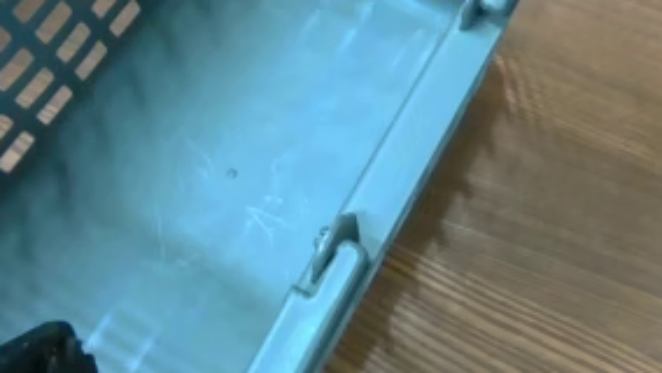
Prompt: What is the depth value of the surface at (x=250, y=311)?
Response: approximately 481 mm

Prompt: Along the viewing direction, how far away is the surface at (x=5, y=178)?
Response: approximately 507 mm

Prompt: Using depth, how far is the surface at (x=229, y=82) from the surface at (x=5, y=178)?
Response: approximately 145 mm

